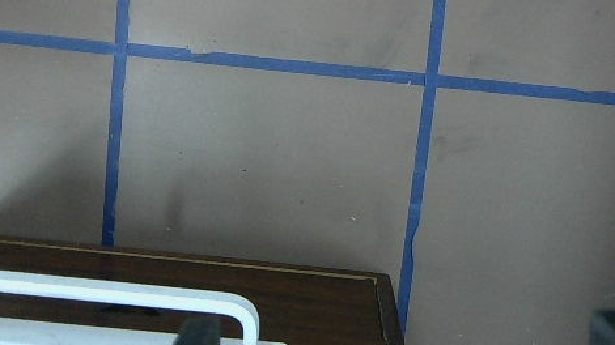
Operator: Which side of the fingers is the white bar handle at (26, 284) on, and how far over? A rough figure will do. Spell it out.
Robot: Nineteen centimetres left
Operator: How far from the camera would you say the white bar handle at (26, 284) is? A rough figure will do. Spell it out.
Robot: Thirty-two centimetres
